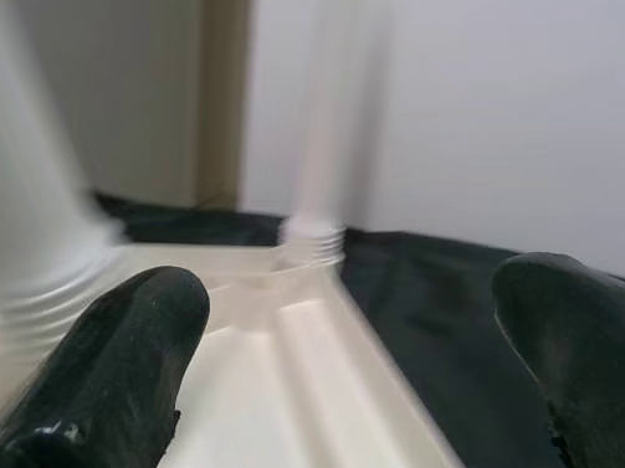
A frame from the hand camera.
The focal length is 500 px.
Pixel (329, 390) sits 11 in from the camera.
Pixel (295, 412) sits 11 in from the camera.
Pixel (542, 307) sits 3 in from the camera.
Pixel (288, 364) sits 12 in from the camera.
Pixel (297, 410) sits 11 in from the camera.
Pixel (155, 292) sits 3 in from the camera.
Going straight from pixel (297, 410) to pixel (101, 428) covers 9 in.
